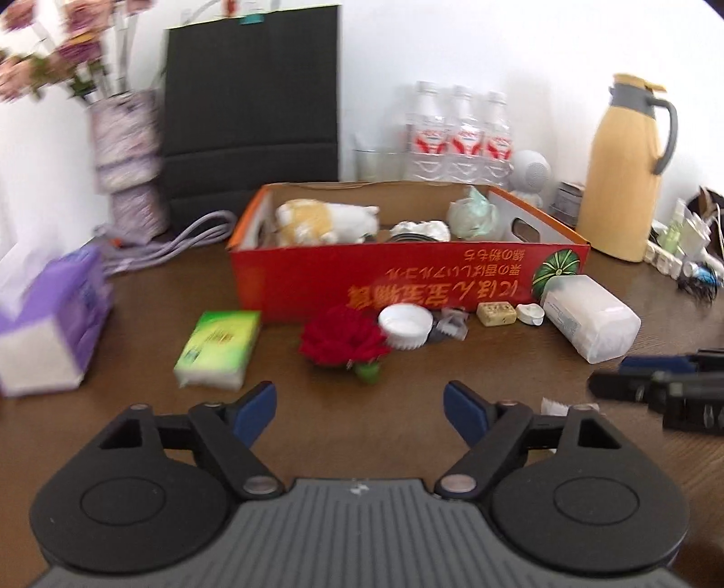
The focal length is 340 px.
<question>How far away does the red rose near x=344, y=342 sit from the point where this was shot, in cm? A rough figure will do.</question>
<answer>Estimated at 22 cm.</answer>
<question>Distance of the point at x=202, y=350 from the lens, in cm? A rough figure will do.</question>
<answer>Roughly 21 cm from the viewpoint.</answer>
<question>what depth is the point at x=157, y=376 at
Use cm. A rough figure will do.</question>
<answer>I'd say 21 cm.</answer>
<question>For this image, determine the depth of the point at x=539, y=321. Use cm. A rough figure will do.</question>
<answer>It's about 27 cm away.</answer>
